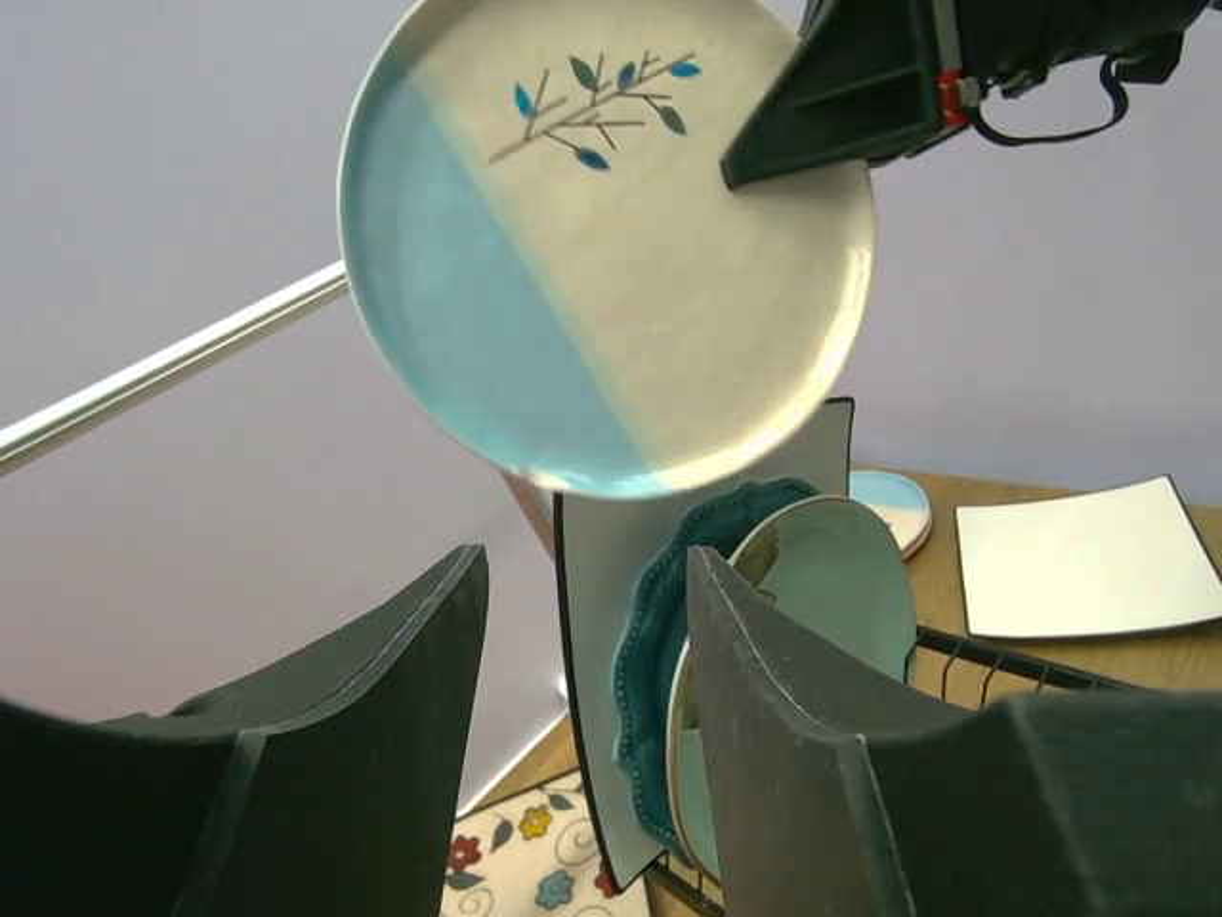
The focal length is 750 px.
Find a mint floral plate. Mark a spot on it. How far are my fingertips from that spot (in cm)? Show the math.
Where the fingertips would meet: at (583, 562), depth ≈ 14.9 cm
Mint floral plate: at (562, 277), depth ≈ 28.1 cm
Ahead = object depth − fingertip depth = 28.1 − 14.9 = 13.2 cm
Right of the fingertips ≈ -1.4 cm
Down from the fingertips ≈ -9.0 cm
Straight-line distance = √(ahead² + right² + down²) = √(13.2² + (-1.4)² + (-9.0)²) = 16.0 cm
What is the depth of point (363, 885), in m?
0.076
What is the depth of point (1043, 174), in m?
0.745
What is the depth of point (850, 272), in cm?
30.2
